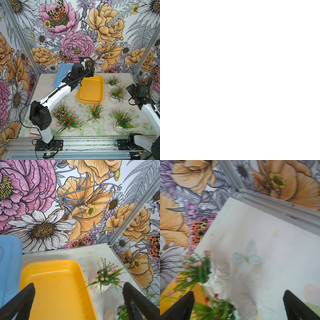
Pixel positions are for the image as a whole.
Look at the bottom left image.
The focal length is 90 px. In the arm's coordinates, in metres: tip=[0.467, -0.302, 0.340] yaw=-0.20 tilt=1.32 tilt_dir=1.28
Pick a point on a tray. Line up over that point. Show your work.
Tray: pixel (57, 284)
Spot straight below the gripper: (56, 316)
Error right in the image: about 0.008 m
Error up in the image: about 0.128 m
Image right, in the arm's axes = (cos(yaw), sin(yaw)) = (cos(-0.20), sin(-0.20)) = (0.980, -0.199)
Image up, in the arm's axes = (-sin(yaw), cos(yaw)) = (0.199, 0.980)
Move = error right * image right + error up * image up = 0.008 * (0.980, -0.199) + 0.128 * (0.199, 0.980) = (0.033, 0.124) m
Target = tip + move = (0.467, -0.302) + (0.033, 0.124) = (0.500, -0.178) m
Length of the move = sqrt(0.033^2 + 0.124^2) = 0.128 m
Lined up before the move (within 0.02 m)? 0.128 >= 0.02, so no
